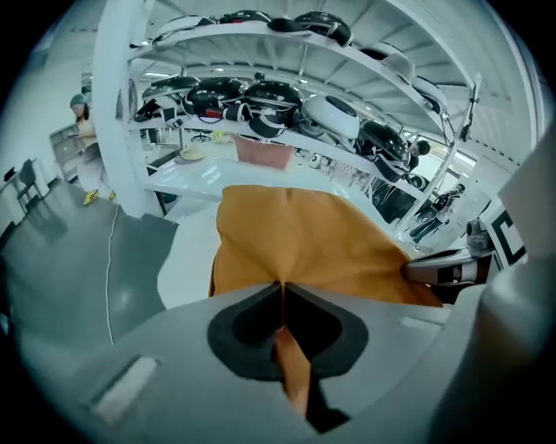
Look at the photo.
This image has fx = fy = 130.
Input: I'm checking: point column 393, row 218 further than 300 cm from the camera? (Y/N)
Output: N
Input: Going by depth from the camera, is point column 310, row 187 the nearer one relative to point column 234, row 101? (Y/N)
Output: N
Input: Determine whether point column 171, row 154 is located at a distance greater than 200 cm from the camera. (Y/N)
Output: N
Input: How far does the camera sit from point column 334, row 104? Answer in cm.
Output: 43.1
Input: distance camera point column 162, row 177
Answer in cm.
Output: 74.4
Input: distance from camera to point column 242, row 153? Answer in cm.
Output: 121.3
